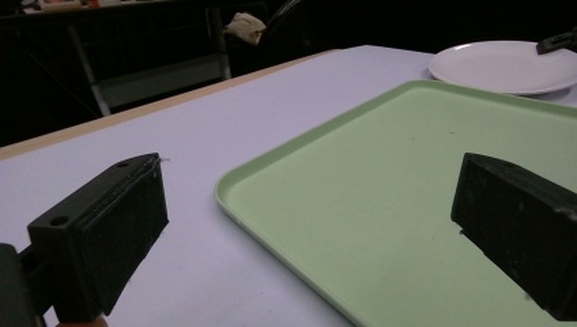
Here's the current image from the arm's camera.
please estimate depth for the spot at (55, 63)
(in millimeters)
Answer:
Roughly 1309 millimeters.
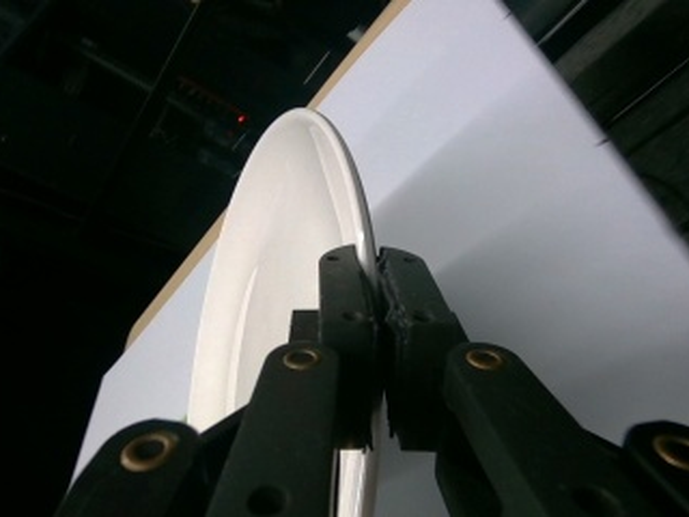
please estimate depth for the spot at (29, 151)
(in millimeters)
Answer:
Roughly 1491 millimeters.
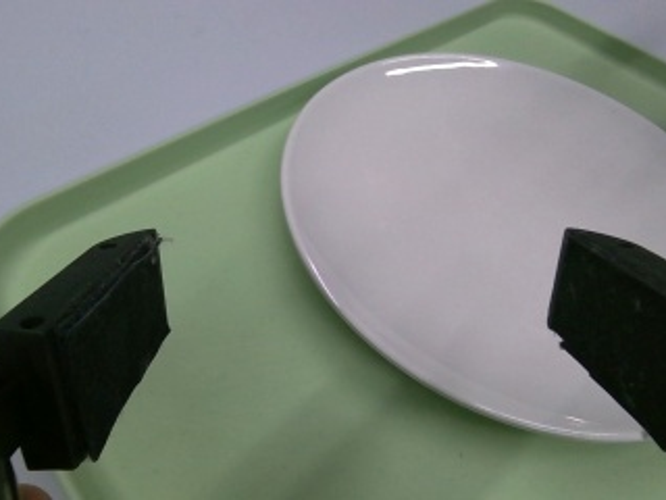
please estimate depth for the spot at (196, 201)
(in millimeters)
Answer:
Roughly 187 millimeters.
